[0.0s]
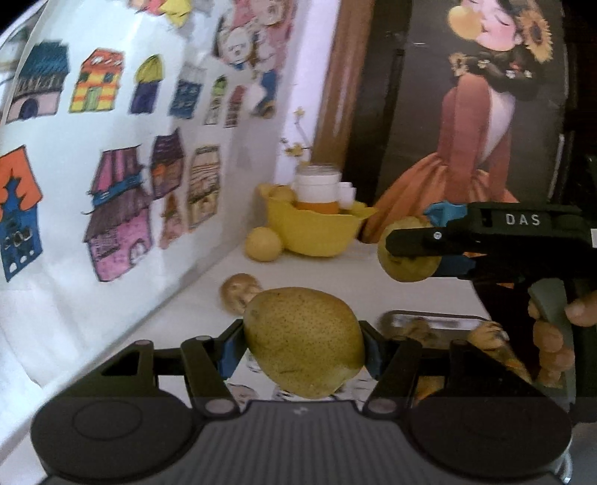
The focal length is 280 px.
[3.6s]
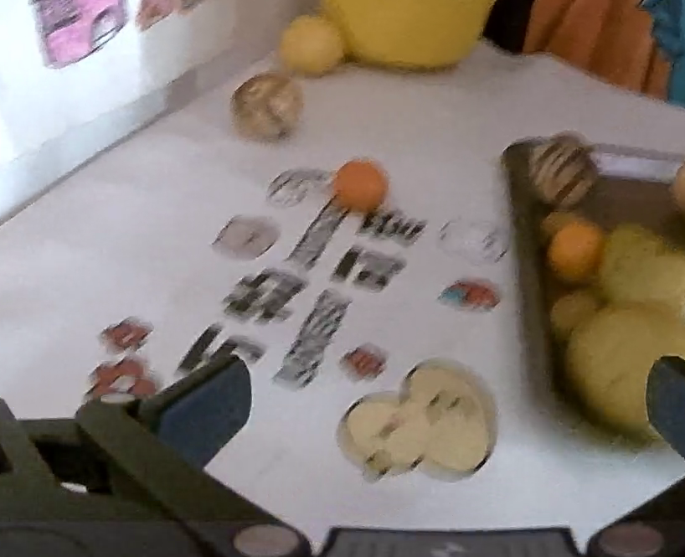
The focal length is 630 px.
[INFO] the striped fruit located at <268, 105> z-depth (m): 0.423
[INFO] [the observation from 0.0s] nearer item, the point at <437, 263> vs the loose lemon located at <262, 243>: point at <437, 263>
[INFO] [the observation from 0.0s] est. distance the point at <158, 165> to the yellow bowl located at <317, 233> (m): 0.285
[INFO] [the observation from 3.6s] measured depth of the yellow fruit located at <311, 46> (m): 0.537
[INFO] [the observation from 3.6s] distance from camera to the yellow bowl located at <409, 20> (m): 0.536
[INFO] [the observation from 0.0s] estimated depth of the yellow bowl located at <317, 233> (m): 0.456
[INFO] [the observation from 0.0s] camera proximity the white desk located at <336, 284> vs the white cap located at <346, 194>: white desk
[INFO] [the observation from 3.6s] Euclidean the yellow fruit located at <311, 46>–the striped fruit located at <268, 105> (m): 0.146
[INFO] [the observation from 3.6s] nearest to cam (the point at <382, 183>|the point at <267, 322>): point at <267, 322>
